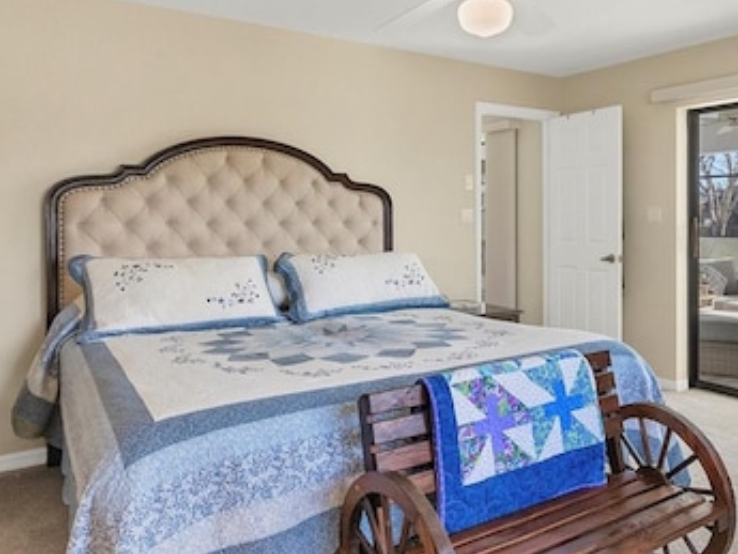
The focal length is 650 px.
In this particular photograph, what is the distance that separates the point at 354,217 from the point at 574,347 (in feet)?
6.82

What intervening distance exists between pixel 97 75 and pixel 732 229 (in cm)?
427

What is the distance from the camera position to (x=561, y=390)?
6.67 feet

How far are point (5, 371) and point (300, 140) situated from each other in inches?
79.2

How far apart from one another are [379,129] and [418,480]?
9.91 feet

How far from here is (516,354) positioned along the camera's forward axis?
2.43m

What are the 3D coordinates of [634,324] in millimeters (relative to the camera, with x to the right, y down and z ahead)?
(2037, 356, 4793)

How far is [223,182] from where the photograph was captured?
3.83m

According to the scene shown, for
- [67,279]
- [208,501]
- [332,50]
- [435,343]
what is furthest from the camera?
[332,50]

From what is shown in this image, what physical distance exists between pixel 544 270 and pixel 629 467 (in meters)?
3.04

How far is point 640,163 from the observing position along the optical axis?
463 cm

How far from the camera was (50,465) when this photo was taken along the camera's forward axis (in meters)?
3.54

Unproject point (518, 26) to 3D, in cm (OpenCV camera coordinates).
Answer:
(67, -112, 274)

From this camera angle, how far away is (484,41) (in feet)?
13.5

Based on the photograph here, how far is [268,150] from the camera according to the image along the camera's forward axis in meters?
3.96

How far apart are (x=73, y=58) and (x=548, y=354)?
2849 millimetres

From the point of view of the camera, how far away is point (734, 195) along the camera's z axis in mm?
4409

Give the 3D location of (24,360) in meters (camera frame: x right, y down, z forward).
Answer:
(-1.70, 0.40, 3.49)

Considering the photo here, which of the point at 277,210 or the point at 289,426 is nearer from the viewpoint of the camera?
the point at 289,426

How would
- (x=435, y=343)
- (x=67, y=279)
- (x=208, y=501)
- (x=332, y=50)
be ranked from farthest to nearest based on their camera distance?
(x=332, y=50)
(x=67, y=279)
(x=435, y=343)
(x=208, y=501)

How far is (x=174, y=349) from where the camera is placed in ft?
8.88

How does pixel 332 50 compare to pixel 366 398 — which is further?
pixel 332 50

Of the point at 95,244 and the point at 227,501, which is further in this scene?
the point at 95,244
